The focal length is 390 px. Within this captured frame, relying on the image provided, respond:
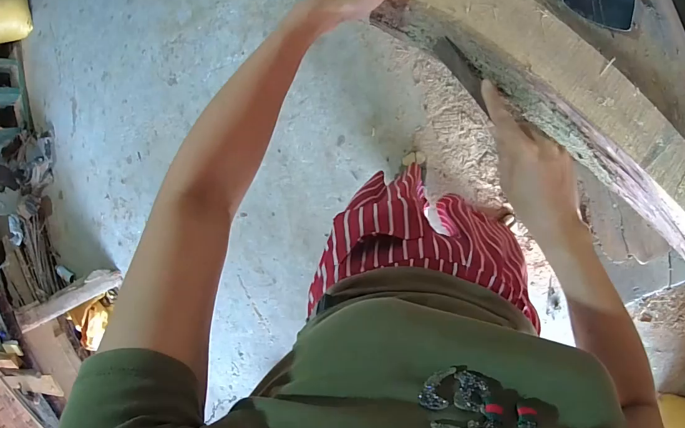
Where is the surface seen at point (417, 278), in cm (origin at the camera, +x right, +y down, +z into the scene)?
(7.4, 6.4, 37.1)

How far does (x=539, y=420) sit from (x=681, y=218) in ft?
1.209

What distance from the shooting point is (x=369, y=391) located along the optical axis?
0.178 meters

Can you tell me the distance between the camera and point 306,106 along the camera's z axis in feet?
4.215

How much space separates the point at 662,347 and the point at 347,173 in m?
1.546

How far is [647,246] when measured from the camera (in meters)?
0.385

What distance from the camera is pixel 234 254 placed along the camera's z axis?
1.486 metres

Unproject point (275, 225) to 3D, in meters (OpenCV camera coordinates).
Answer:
(-0.245, 0.042, 1.380)

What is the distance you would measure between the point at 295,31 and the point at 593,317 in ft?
1.261

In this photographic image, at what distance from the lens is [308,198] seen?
134.2 cm

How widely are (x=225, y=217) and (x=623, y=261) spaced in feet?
1.599

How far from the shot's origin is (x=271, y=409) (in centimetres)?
16.6

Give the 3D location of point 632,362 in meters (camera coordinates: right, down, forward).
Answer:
(0.274, 0.147, 0.271)

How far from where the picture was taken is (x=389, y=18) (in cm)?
37.1

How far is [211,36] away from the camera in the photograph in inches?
51.40

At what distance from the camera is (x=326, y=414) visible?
16.5 cm

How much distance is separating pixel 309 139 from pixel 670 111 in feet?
3.658
